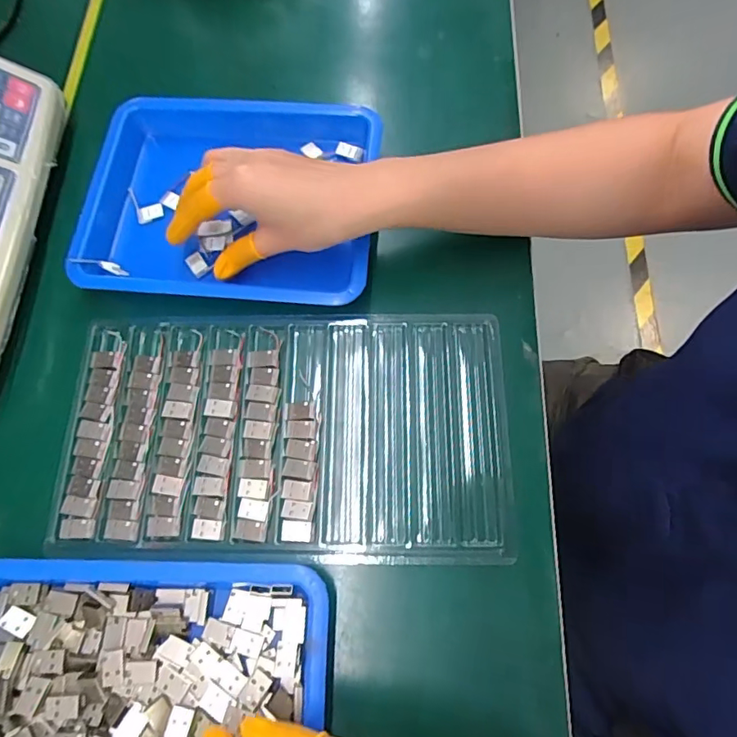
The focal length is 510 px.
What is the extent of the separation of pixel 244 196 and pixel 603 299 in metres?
1.065

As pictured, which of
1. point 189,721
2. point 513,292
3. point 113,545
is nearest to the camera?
point 189,721

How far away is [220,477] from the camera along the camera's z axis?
0.328m

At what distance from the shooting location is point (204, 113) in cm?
41.1

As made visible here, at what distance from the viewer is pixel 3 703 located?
0.279m

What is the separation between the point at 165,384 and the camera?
0.351 metres

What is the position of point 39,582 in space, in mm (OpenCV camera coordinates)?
(-196, 127, 303)

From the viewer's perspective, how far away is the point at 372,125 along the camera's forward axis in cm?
40.0

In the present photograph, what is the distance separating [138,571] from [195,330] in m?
0.161

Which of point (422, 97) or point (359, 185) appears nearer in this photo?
point (359, 185)

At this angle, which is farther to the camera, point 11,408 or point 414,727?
point 11,408

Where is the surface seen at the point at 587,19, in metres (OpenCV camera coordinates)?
(0.642, -1.023, 1.490)

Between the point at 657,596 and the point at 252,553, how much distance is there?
0.720ft

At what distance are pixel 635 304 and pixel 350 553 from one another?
3.579 feet

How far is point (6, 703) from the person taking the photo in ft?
0.913

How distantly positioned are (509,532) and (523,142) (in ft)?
0.821

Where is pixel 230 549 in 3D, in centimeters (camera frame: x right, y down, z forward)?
(-8.5, 11.2, 31.4)

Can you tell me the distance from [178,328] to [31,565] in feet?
0.562

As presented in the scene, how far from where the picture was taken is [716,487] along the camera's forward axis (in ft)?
0.693

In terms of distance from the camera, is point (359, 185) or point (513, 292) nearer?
point (359, 185)

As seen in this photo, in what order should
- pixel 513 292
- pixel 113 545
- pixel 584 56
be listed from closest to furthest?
1. pixel 113 545
2. pixel 513 292
3. pixel 584 56

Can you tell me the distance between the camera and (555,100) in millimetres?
1662

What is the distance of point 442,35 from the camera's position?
1.511ft
